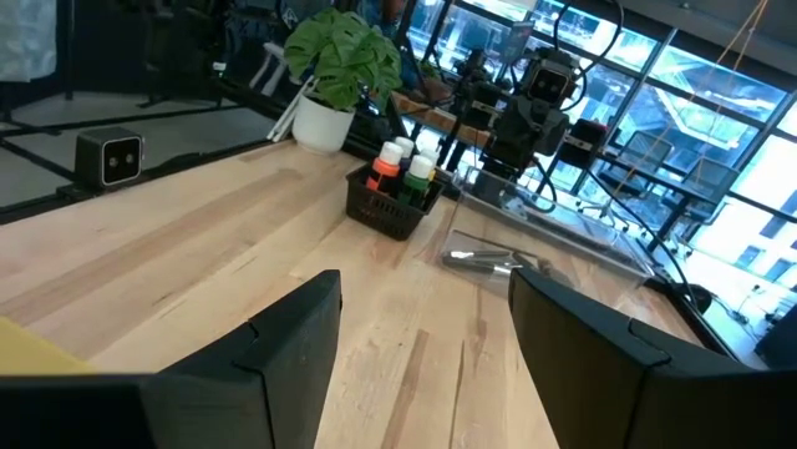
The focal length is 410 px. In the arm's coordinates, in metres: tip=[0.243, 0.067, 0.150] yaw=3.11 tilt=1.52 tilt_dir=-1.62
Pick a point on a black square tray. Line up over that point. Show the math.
Black square tray: pixel (392, 206)
Where the gripper would land: below the image
Gap right in the image ≈ 0.024 m
Gap up in the image ≈ 0.368 m
Image right, in the arm's axes = (cos(yaw), sin(yaw)) = (cos(3.11), sin(3.11)) = (-1.000, 0.032)
Image up, in the arm's axes = (-sin(yaw), cos(yaw)) = (-0.032, -1.000)
Move = gap right * image right + gap up * image up = 0.024 * (-1.000, 0.032) + 0.368 * (-0.032, -1.000) = (-0.036, -0.367) m
New position = tip + move = (0.243, 0.067) + (-0.036, -0.367) = (0.207, -0.300) m
Length of the move = sqrt((-0.036)^2 + (-0.367)^2) = 0.369 m
Lined up to begin with (within 0.02 m)? 0.369 >= 0.02, so no
